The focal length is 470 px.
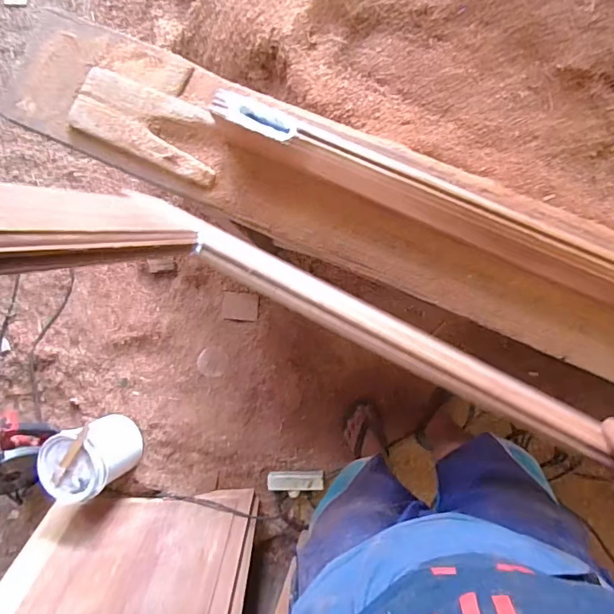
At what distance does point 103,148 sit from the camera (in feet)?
2.46

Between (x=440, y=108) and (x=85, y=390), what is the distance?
1.25 metres

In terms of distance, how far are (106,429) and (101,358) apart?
0.26m

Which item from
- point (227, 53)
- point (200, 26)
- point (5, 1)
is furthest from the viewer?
point (5, 1)

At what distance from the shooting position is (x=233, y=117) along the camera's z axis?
633 mm

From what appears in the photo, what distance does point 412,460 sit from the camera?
4.075ft

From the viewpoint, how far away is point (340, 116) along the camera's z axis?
76.0 cm

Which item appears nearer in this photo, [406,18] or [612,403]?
[406,18]

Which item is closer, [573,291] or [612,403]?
[573,291]

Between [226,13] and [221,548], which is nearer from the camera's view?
[226,13]

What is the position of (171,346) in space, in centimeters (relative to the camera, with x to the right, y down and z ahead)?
(-40.0, 11.6, 138.1)

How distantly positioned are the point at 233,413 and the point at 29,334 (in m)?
0.70

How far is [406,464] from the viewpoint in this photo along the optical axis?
124.4 cm

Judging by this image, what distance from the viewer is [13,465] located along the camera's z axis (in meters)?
1.34

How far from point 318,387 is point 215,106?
2.949ft

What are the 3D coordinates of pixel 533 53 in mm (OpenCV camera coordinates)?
(344, -385, 714)

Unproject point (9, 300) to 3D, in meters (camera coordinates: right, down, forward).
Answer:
(-0.949, -0.022, 1.496)

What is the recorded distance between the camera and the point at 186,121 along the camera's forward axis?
0.73 meters

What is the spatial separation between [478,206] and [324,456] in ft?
3.12

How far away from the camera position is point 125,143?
73.2 cm

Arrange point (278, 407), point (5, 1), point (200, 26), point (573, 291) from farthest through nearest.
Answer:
point (5, 1) → point (278, 407) → point (200, 26) → point (573, 291)

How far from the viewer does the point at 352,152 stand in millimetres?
613

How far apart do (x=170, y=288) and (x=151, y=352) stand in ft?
0.66
